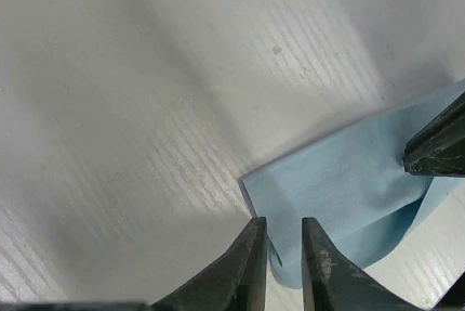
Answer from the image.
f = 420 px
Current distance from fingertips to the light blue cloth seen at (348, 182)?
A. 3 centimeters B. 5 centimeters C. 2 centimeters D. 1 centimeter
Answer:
B
